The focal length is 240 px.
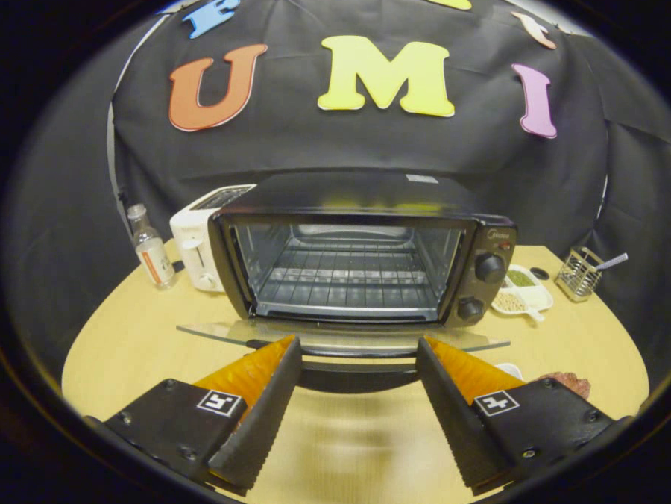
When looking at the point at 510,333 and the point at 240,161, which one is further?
the point at 240,161

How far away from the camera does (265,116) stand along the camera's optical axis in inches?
19.32

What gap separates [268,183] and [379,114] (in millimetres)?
356

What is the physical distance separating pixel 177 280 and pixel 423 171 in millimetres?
658

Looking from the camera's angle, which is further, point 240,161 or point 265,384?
point 240,161

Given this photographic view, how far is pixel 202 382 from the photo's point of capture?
0.083 m

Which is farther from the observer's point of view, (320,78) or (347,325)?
(320,78)

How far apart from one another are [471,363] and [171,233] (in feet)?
2.742

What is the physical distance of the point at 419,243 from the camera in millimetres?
402

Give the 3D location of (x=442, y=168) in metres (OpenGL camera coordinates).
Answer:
(0.272, 0.250, -0.542)

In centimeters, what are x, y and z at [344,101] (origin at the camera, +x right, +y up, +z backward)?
(1.0, 41.4, -47.1)

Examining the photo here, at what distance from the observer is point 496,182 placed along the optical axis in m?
0.547

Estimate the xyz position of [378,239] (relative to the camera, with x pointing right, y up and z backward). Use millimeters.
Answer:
(83, 28, -463)

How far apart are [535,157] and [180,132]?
1058mm

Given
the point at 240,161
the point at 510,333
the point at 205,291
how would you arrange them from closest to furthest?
the point at 510,333 < the point at 205,291 < the point at 240,161

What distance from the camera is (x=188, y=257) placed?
14.09 inches

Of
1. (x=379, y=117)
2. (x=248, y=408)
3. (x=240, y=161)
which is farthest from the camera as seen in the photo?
(x=240, y=161)

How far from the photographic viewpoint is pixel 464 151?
1.678ft

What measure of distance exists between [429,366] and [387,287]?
0.822ft

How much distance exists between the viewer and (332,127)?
0.507 metres

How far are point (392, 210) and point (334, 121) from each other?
421 millimetres

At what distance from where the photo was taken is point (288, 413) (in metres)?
0.214

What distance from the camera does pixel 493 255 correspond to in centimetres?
22.1
